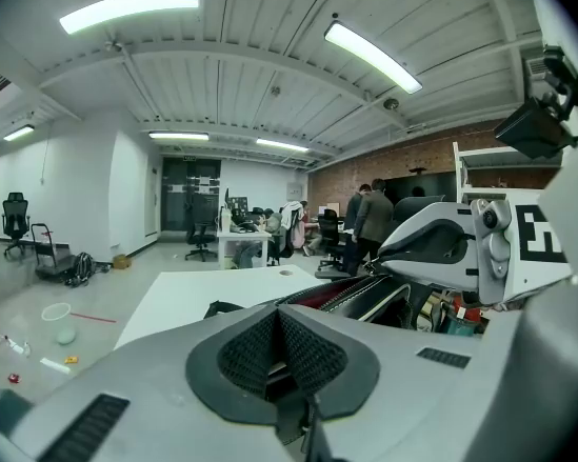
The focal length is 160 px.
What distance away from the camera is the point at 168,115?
217.0 cm

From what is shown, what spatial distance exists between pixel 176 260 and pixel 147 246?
145.9cm

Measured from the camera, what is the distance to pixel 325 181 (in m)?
4.649

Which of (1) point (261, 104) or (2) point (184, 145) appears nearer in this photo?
(1) point (261, 104)

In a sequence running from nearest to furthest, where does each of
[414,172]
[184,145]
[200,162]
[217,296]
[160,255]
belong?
[217,296], [414,172], [160,255], [184,145], [200,162]

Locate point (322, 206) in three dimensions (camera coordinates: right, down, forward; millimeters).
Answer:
(991, -706, 4613)

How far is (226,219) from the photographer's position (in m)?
1.630

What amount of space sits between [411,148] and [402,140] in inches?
8.68

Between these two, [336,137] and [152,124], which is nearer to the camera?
[152,124]

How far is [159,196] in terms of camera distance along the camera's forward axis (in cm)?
372.3

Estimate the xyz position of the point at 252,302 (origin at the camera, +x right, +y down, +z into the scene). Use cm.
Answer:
(-10.2, 20.5, 42.4)

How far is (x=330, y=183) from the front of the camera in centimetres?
449.5

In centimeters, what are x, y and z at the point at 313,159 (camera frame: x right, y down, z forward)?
(74.0, -211.9, 448.4)

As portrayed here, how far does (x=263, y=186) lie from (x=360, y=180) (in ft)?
9.112

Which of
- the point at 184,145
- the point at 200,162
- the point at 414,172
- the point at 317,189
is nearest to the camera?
the point at 414,172

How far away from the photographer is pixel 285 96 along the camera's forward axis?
2066 mm

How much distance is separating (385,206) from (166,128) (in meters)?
4.096

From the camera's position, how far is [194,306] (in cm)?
35.9

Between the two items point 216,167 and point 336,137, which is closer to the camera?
point 336,137

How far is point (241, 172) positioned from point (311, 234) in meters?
2.741

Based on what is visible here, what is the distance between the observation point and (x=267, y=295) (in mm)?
475

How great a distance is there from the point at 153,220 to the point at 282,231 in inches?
153.08

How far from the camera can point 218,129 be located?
2821 millimetres
